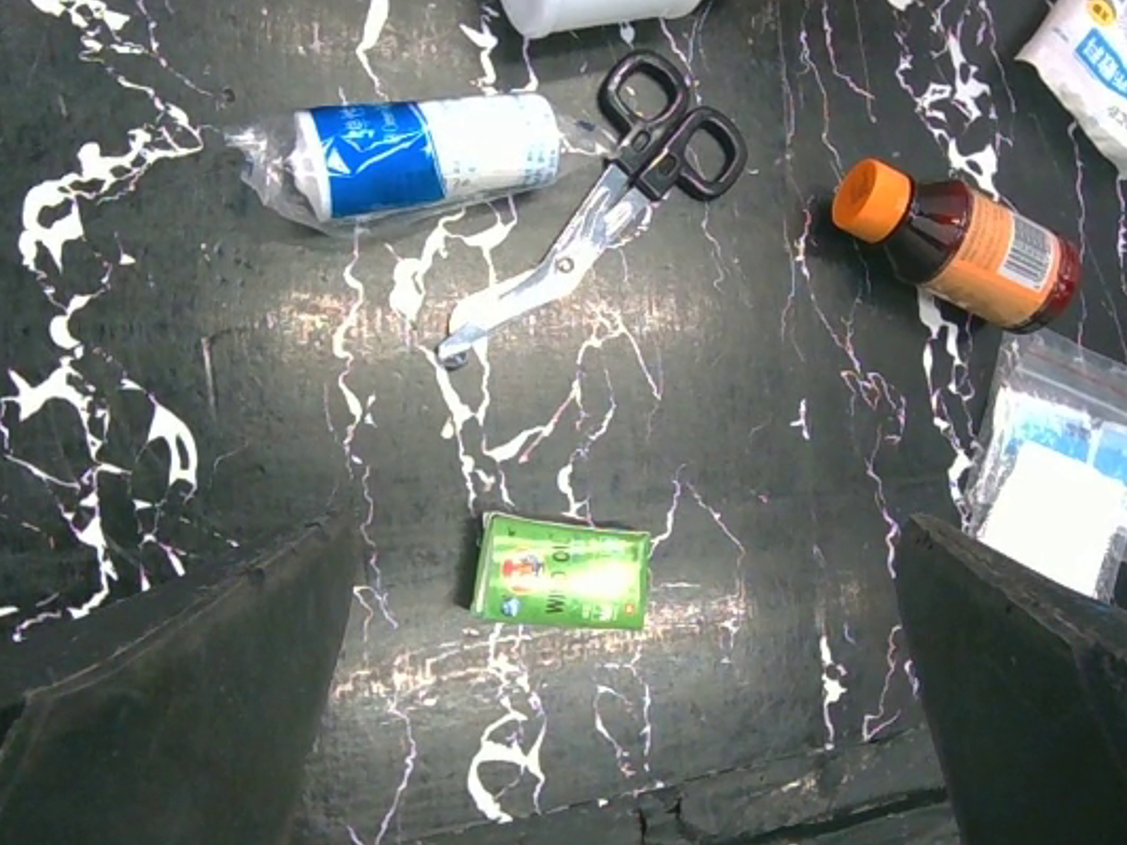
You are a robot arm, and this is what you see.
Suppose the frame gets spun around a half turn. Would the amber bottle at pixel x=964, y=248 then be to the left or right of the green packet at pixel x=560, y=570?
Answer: left
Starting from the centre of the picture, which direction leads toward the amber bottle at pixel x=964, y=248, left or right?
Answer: right
